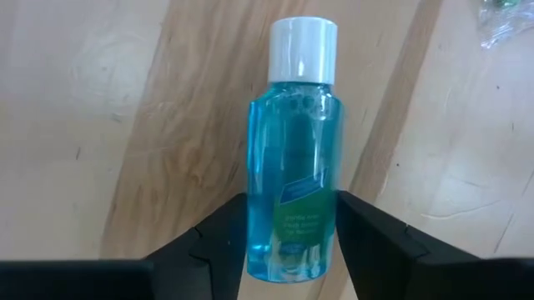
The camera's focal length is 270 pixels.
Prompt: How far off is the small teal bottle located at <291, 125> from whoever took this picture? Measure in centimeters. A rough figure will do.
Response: 8

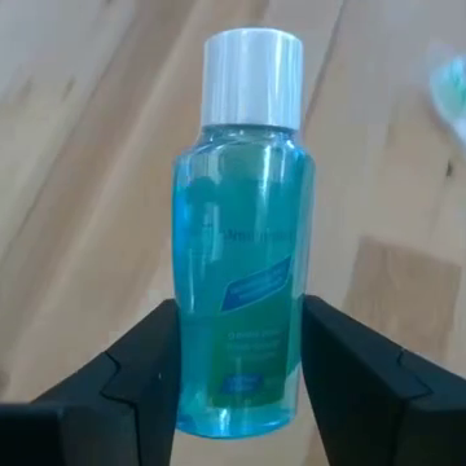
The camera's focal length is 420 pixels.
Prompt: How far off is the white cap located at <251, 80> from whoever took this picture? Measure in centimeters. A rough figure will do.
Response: 9

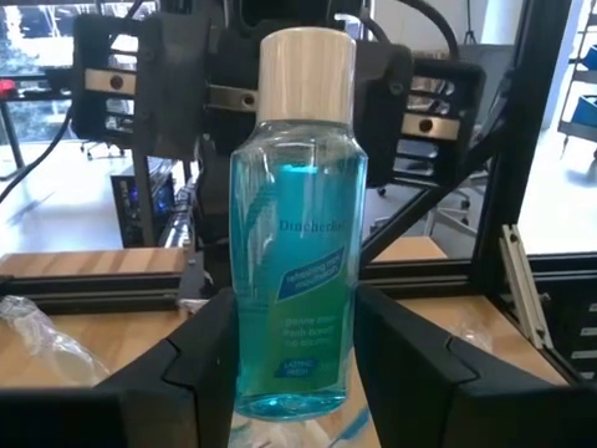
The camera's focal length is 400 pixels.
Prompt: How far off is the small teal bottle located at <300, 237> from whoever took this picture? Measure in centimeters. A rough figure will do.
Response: 9

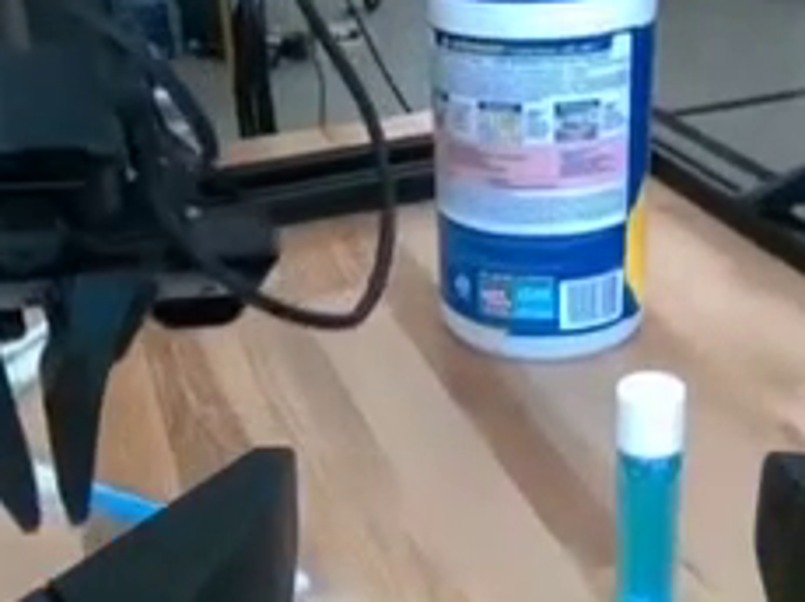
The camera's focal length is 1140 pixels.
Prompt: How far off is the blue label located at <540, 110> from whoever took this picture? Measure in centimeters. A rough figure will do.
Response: 51

